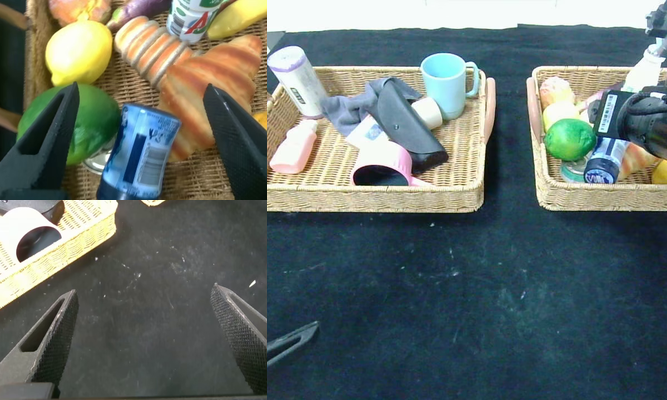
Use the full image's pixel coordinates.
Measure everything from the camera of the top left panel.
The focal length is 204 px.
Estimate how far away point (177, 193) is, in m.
0.217
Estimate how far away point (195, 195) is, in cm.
21.6
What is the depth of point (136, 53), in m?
0.230
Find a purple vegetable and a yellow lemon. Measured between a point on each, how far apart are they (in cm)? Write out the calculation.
Purple vegetable: at (142, 9), depth ≈ 25.1 cm
Yellow lemon: at (79, 52), depth ≈ 20.6 cm
Offset across the image ≈ 9.3 cm
Depth offset = 25.1 - 20.6 = 4.5 cm
Distance = √(offset across the image² + depth offset²) = √(9.3² + 4.5²) = 10.3 cm
